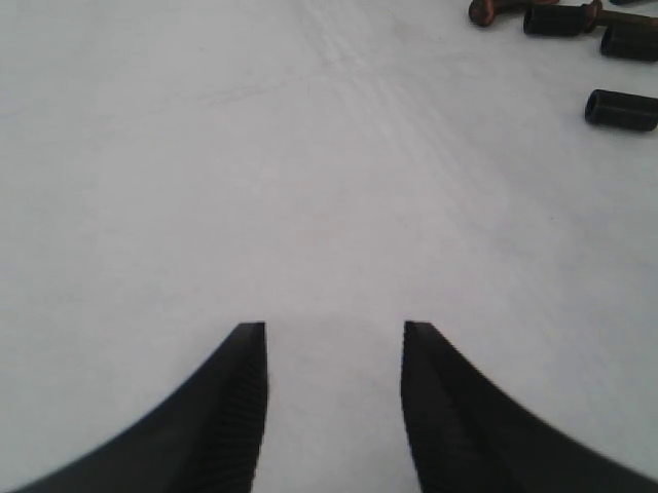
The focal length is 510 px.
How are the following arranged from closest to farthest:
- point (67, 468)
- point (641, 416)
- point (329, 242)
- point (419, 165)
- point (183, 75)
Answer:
point (67, 468)
point (641, 416)
point (329, 242)
point (419, 165)
point (183, 75)

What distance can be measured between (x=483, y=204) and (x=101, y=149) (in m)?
0.195

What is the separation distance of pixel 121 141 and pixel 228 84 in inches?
2.73

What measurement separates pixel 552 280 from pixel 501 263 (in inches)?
0.87

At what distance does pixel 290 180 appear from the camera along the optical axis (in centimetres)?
25.4

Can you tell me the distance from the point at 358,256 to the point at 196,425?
0.512 feet

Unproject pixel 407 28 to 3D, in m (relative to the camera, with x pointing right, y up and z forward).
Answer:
(0.051, 0.129, 0.335)

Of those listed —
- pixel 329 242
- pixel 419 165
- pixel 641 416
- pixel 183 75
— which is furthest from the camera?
pixel 183 75

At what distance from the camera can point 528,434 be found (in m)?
0.072

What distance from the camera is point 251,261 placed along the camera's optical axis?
22.5cm

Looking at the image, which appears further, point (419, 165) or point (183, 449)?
point (419, 165)

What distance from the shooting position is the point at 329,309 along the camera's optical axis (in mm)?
211

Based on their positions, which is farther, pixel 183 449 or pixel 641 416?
pixel 641 416

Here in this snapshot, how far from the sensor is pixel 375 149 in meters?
0.268

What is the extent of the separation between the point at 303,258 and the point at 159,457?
16.0 centimetres

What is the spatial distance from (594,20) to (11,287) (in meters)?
0.358

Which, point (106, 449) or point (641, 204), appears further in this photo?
point (641, 204)

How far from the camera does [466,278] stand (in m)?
0.221

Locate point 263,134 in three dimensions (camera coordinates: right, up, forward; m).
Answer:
(-0.036, 0.049, 0.273)

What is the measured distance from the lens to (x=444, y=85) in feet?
0.985

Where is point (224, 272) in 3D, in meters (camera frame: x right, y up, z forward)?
(-0.046, -0.021, 0.221)

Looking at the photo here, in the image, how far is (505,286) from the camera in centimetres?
21.9

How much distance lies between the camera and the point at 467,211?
0.243 metres
